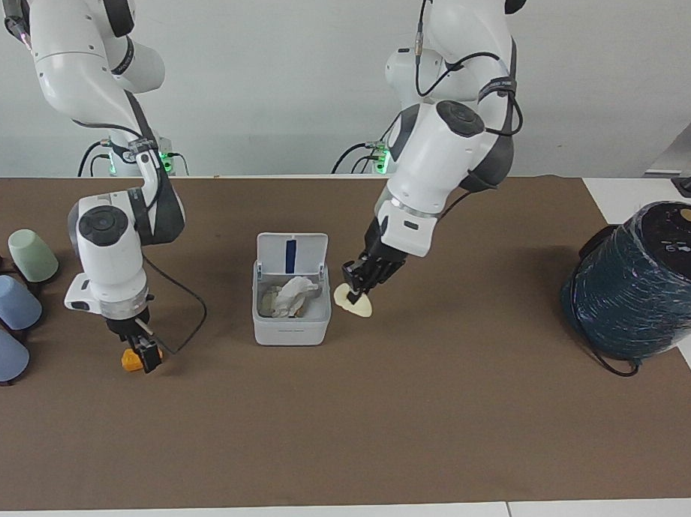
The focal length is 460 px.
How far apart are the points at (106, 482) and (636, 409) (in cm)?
100.5
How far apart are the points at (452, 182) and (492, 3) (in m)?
0.310
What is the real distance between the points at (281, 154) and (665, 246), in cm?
144.5
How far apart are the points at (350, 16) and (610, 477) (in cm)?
144.4
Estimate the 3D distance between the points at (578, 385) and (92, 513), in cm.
94.0
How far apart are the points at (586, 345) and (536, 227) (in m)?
0.330
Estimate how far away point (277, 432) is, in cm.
85.4
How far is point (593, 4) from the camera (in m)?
1.529
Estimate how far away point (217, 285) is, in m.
1.042
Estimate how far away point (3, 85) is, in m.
1.670
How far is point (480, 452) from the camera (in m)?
0.839
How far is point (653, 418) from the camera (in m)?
0.890
